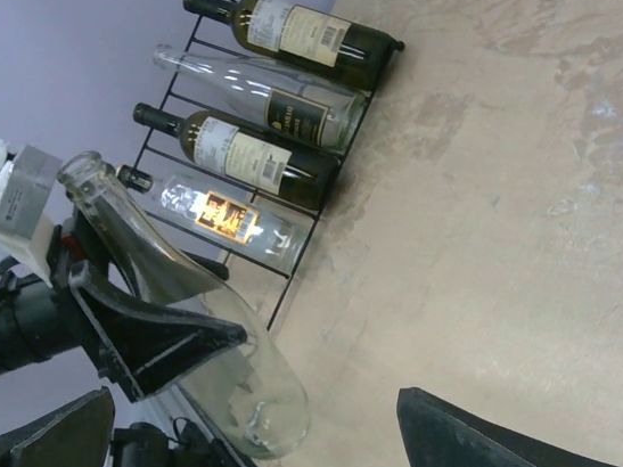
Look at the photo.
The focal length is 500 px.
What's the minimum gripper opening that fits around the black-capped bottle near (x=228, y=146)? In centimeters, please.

7.6 cm

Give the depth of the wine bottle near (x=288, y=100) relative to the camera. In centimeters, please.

61.3 cm

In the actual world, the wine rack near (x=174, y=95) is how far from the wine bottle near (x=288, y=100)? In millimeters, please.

193 mm

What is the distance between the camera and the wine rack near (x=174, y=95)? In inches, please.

28.0 in

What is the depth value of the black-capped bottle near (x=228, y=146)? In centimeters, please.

63.1 cm

